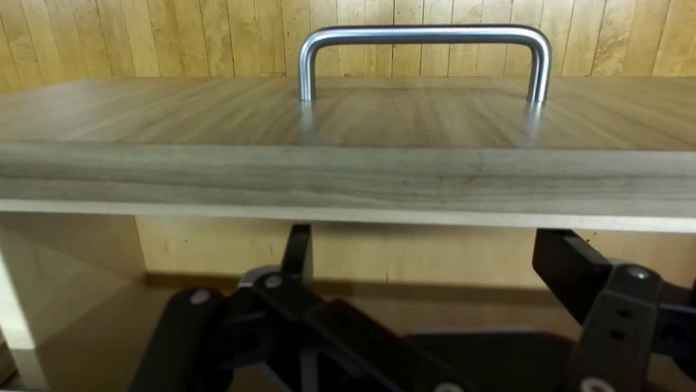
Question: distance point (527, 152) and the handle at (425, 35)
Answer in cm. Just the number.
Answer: 8.1

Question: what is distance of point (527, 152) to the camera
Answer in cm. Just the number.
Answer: 11.5

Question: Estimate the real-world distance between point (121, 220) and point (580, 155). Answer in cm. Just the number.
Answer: 24.4

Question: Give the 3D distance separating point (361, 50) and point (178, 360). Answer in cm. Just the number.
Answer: 85.7

